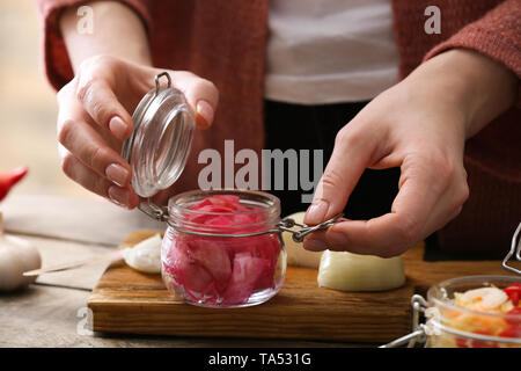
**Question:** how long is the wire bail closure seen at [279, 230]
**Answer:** About 10.4 centimeters.

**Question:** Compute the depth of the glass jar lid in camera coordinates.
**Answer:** It's about 63.5 centimeters away.

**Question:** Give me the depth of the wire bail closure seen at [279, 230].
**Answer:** The depth is 63.9 centimeters.

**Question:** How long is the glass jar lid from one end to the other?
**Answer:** 8.8 centimeters.

